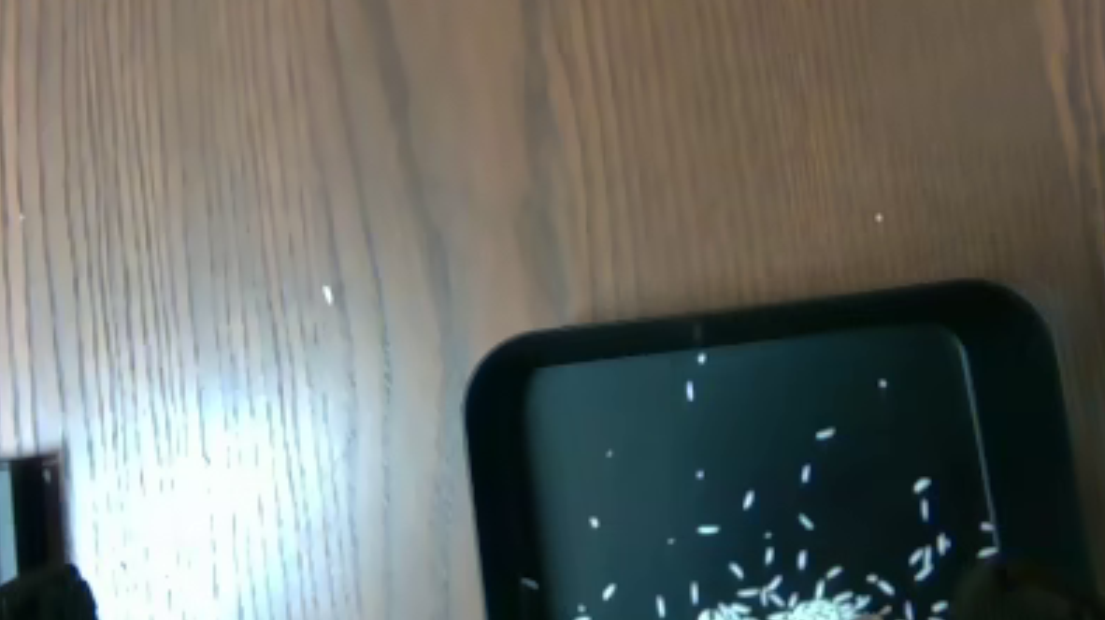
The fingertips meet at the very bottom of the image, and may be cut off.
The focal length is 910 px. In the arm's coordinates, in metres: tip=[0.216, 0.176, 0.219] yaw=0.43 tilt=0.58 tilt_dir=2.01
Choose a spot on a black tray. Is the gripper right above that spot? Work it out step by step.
Black tray: pixel (910, 368)
Going straight down, the gripper lands at: (520, 467)
Gap right in the image ≈ 0.138 m
Gap up in the image ≈ 0.036 m
Image right, in the arm's axes = (cos(yaw), sin(yaw)) = (cos(0.43), sin(0.43)) = (0.909, 0.417)
Image up, in the arm's axes = (-sin(yaw), cos(yaw)) = (-0.417, 0.909)
Move = gap right × image right + gap up × image up = 0.138 × (0.909, 0.417) + 0.036 × (-0.417, 0.909) = (0.110, 0.090) m
New position = tip + move = (0.216, 0.176) + (0.110, 0.090) = (0.326, 0.266) m
Distance to move = √(0.110² + 0.090²) = 0.142 m
Lined up (within 0.02 m)? 0.142 ≥ 0.02, so no
